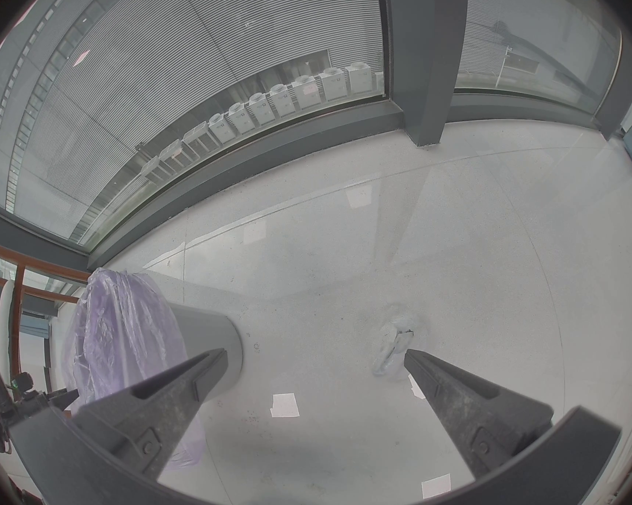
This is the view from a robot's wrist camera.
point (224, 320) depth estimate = 33.3 cm.
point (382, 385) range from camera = 25.6 cm.
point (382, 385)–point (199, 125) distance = 66.4 cm.
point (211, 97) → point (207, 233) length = 32.6 cm.
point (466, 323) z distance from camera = 25.3 cm.
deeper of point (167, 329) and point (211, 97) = Point (211, 97).
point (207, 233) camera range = 44.9 cm.
